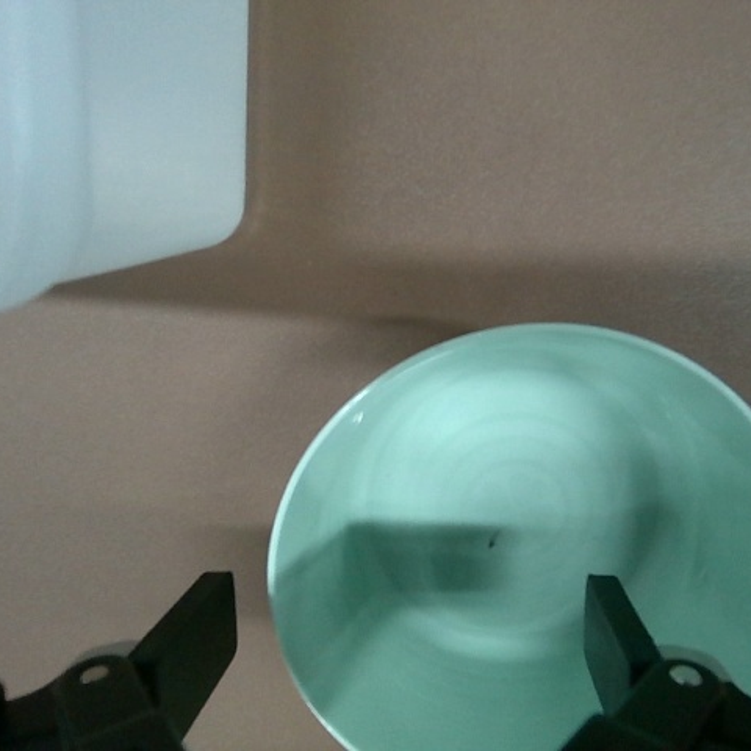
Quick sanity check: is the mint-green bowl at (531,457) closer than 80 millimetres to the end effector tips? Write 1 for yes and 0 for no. 1
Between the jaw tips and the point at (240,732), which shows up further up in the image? the jaw tips
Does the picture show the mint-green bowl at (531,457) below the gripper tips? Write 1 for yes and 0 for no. 0
